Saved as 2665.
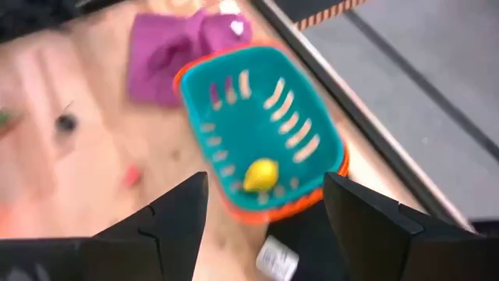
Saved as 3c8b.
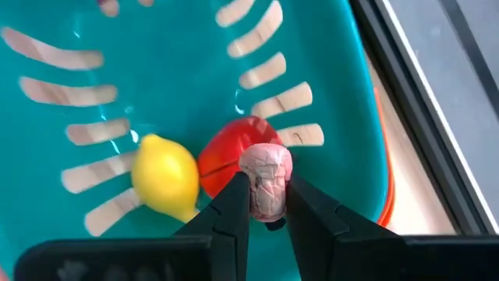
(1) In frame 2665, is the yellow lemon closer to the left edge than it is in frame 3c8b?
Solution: no
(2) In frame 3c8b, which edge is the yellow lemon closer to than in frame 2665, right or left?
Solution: left
